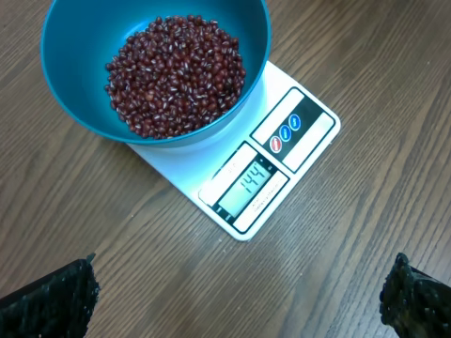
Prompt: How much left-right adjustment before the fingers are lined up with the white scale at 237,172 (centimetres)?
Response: 0.7 cm to the left or so.

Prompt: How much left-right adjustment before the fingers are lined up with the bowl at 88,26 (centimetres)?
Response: 13.2 cm to the left or so.

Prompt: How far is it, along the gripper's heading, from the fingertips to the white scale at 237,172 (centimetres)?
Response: About 18.0 cm, forward only.

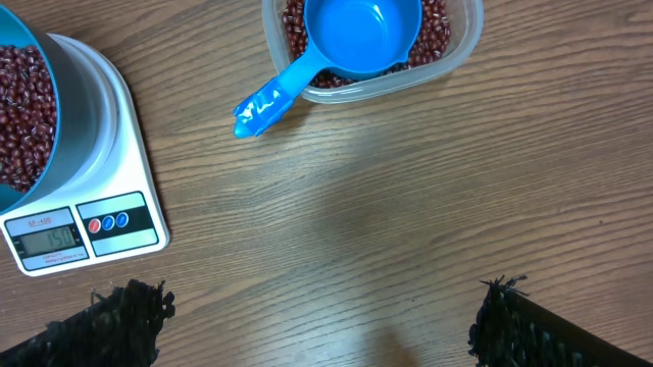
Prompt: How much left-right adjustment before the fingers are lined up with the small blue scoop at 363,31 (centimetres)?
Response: 3.1 cm to the right or so.

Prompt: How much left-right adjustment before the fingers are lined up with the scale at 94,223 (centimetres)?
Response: 22.3 cm to the left or so.

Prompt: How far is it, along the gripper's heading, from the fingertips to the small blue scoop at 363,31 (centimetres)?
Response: About 22.3 cm, forward only.

